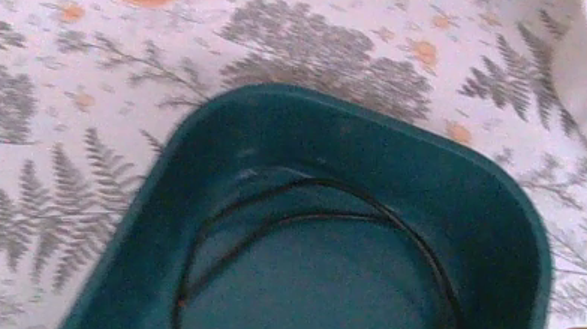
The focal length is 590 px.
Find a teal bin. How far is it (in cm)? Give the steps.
Position in the image: (521, 243)
Endpoints: (78, 297), (548, 297)
Span in pixels = 548 − 78 = 470 px
Actual span ≈ 17.7 cm
Depth = focal length × actual span / span in pixels = 590 × 17.7 / 470 = 22.2 cm
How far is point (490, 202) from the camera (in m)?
0.25
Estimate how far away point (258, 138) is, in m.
0.28
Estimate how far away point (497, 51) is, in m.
0.35
